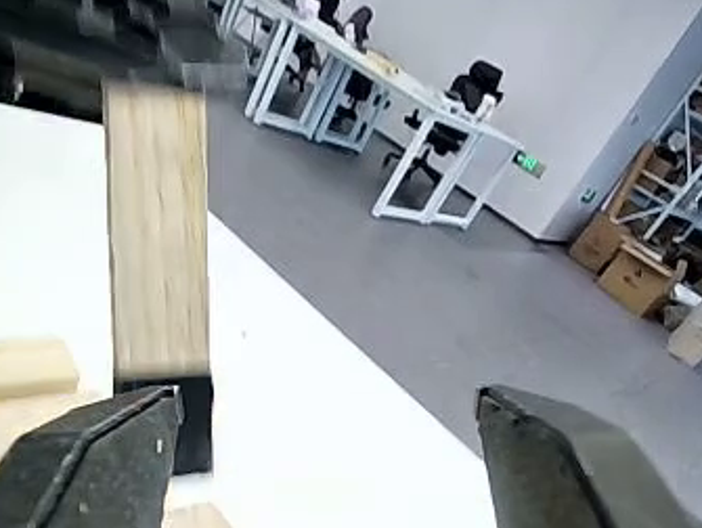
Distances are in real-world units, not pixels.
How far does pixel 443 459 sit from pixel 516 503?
0.404 m

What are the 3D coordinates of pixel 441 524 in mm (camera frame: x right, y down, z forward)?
(59, 170, 396)

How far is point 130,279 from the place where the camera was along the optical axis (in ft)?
0.492

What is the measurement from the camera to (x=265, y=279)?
1.960 feet

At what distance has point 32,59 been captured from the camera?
14.9 cm

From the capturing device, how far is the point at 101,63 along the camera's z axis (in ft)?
0.493

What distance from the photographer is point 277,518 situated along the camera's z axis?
1.098 feet

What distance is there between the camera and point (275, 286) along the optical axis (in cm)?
59.8

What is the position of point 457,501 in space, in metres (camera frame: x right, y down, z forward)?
(0.075, 0.166, 0.428)

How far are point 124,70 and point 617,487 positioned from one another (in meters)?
0.135

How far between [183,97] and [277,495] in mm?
257

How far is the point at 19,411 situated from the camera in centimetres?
28.7

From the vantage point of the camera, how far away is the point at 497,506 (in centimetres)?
9.3

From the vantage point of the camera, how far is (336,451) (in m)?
0.413

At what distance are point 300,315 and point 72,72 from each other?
0.425 metres

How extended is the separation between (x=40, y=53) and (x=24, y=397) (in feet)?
0.709

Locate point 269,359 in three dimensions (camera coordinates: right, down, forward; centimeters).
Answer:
(-6.2, 7.3, 47.7)
